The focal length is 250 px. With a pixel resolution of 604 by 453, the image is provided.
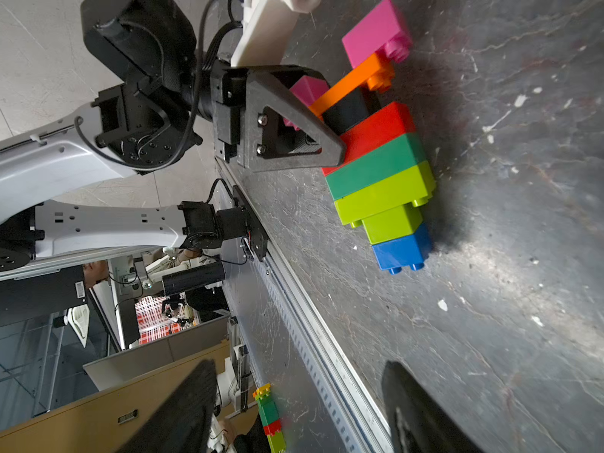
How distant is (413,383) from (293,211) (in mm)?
326

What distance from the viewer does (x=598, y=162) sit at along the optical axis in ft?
0.38

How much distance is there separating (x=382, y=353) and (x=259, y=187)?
0.36m

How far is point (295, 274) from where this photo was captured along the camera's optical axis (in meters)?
0.42

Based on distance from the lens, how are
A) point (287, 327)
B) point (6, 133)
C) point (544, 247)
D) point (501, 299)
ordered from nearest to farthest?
point (544, 247)
point (501, 299)
point (287, 327)
point (6, 133)

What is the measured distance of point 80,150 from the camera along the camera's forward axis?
0.26 m

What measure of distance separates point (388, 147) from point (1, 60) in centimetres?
74.6

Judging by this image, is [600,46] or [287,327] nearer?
[600,46]

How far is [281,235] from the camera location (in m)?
0.45

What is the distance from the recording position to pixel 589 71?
0.371ft

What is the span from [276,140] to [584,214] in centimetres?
18.2

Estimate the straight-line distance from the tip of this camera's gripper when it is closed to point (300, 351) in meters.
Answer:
0.39

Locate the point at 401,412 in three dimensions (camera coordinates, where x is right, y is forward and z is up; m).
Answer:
(0.026, 0.067, -0.046)

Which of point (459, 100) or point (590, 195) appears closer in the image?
point (590, 195)

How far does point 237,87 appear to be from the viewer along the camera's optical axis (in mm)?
191

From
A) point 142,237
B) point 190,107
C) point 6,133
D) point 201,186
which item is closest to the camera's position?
point 190,107

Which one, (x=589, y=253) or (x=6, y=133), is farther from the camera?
(x=6, y=133)

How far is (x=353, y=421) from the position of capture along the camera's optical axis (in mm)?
334

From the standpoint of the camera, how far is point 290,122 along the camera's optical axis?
196mm

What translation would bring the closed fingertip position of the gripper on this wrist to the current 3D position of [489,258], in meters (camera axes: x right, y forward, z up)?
(0.118, 0.066, 0.032)

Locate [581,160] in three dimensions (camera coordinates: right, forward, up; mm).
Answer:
(132, 120, 29)

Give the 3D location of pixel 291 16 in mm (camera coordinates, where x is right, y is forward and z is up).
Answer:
(-7, 178, 137)

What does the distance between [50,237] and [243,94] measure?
35.4 cm

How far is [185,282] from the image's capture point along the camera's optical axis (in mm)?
846

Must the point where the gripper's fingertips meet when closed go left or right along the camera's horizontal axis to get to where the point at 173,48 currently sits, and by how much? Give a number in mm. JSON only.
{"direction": "left", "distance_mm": 101}

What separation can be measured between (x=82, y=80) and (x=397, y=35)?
69.3 centimetres

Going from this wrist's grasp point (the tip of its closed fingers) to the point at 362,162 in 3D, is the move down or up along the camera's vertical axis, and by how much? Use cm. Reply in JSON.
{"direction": "up", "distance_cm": 9.2}
